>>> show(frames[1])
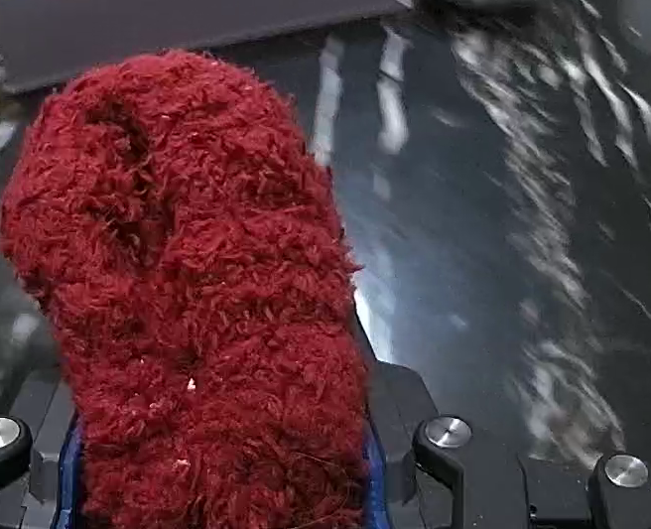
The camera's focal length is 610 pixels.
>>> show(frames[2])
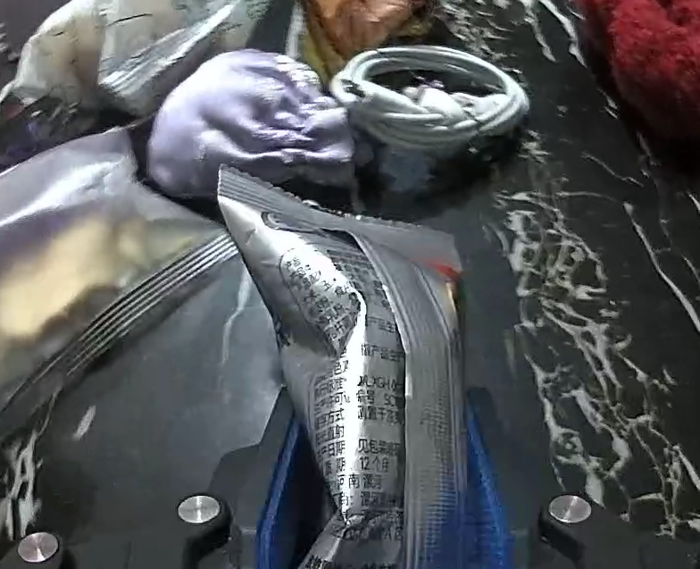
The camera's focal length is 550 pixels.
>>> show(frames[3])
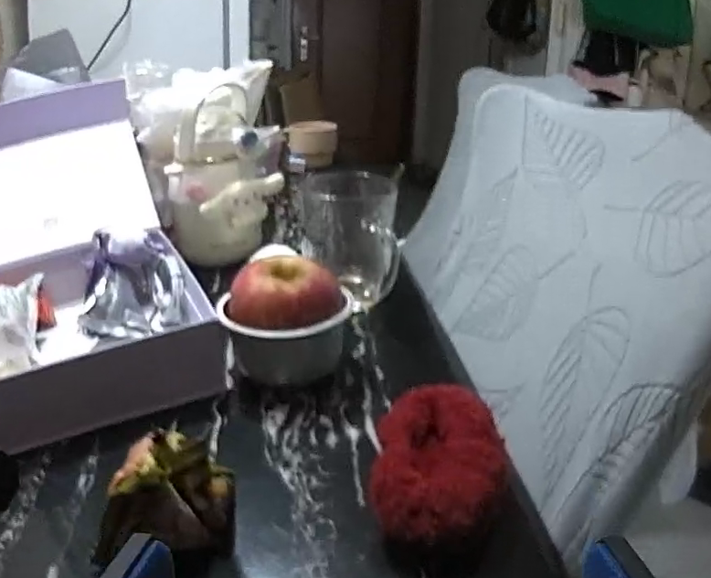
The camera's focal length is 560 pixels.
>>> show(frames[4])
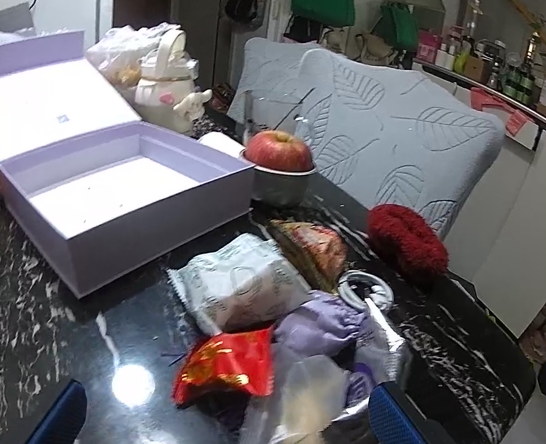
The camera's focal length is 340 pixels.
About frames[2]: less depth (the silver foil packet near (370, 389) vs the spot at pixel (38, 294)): The silver foil packet near (370, 389)
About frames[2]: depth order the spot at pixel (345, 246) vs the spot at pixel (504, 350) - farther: The spot at pixel (504, 350)
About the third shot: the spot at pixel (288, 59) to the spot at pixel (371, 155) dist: 94.9 cm
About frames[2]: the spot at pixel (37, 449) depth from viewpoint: 12.8 cm
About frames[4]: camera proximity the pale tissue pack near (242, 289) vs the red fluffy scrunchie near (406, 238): The pale tissue pack
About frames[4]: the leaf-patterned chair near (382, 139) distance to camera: 58.5 cm
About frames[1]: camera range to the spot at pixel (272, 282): 9.3 cm
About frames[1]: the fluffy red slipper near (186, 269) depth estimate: 9.2 cm
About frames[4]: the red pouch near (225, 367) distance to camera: 17.3 cm
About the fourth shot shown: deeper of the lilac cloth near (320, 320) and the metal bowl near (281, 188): The metal bowl
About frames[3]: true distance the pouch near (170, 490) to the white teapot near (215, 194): 36.3 cm
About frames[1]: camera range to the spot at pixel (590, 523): 7.5 cm
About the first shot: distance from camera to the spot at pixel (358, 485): 8.8 cm
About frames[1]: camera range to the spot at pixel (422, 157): 23.9 cm
